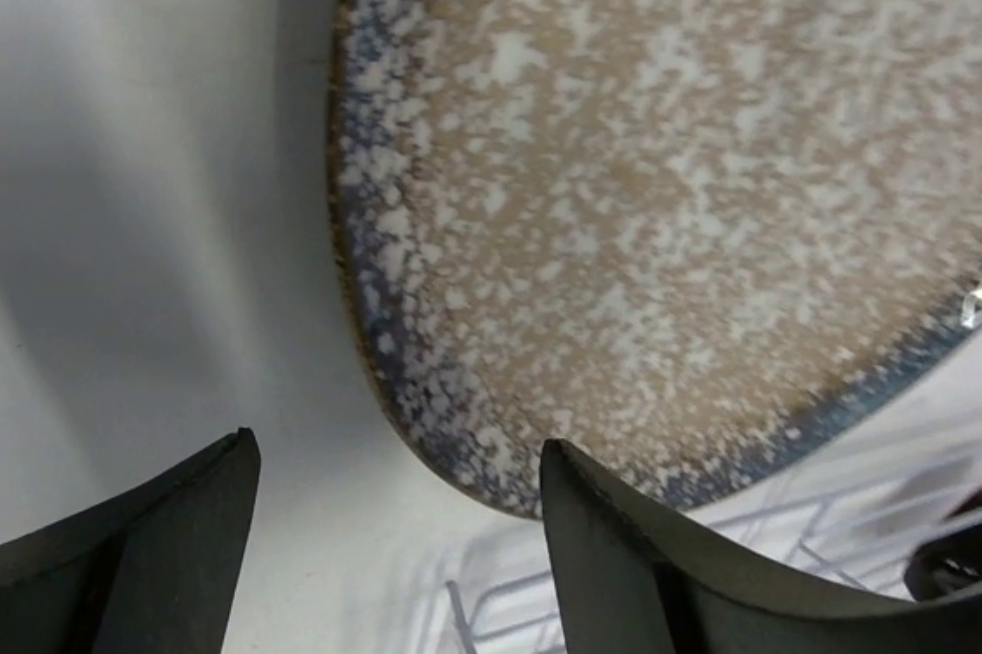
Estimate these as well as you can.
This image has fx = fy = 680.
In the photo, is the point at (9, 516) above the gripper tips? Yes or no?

No

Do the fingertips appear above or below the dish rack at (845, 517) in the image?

Above

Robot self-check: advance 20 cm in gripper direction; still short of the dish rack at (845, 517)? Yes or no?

No

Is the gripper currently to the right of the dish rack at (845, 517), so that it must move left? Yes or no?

No

